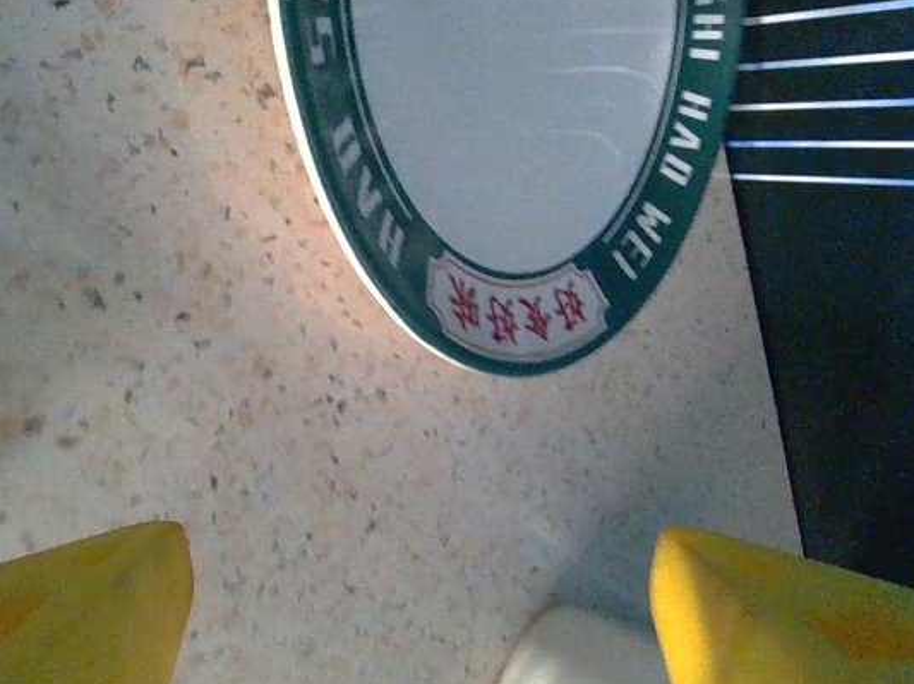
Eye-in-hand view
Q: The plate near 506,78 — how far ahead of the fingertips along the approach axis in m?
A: 0.105
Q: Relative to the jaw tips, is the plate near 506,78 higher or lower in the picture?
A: higher
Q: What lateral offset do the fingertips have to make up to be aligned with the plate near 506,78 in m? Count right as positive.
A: +0.021
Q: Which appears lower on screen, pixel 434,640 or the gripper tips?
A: pixel 434,640
